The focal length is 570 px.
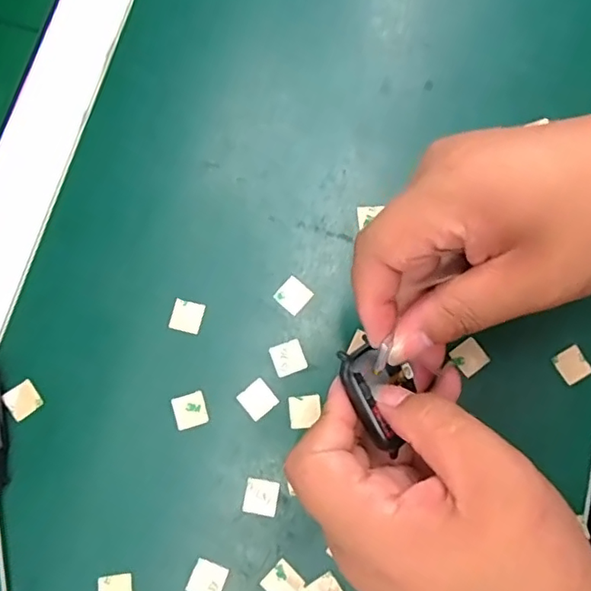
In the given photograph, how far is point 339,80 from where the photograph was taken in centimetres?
32.3

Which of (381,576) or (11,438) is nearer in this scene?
(381,576)

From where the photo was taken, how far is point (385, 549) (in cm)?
19.8

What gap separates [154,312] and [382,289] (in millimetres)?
129

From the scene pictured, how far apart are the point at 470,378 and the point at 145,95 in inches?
9.15

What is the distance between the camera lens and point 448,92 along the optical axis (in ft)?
1.057

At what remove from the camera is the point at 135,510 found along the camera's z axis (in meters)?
0.271

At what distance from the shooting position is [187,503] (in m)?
0.271

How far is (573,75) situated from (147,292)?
0.884ft

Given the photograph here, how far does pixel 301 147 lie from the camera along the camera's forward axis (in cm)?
31.3

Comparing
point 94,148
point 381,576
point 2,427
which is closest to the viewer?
point 381,576

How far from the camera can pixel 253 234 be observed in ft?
0.986

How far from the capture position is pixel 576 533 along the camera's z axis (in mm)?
198

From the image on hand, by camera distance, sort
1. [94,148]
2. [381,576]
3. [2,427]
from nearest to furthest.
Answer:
[381,576] < [2,427] < [94,148]

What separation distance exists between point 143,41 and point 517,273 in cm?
24.4

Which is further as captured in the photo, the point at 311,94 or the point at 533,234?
the point at 311,94

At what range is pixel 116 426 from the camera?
27.8 cm

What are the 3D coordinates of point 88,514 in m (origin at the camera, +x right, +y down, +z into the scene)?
(-0.099, 0.105, 0.270)

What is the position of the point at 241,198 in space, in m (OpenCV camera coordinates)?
(-0.029, -0.052, 0.305)

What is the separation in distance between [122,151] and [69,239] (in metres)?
0.056

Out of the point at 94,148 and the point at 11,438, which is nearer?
the point at 11,438

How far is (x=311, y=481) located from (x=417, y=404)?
0.052 metres

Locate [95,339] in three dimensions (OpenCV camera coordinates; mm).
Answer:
(-101, 22, 287)
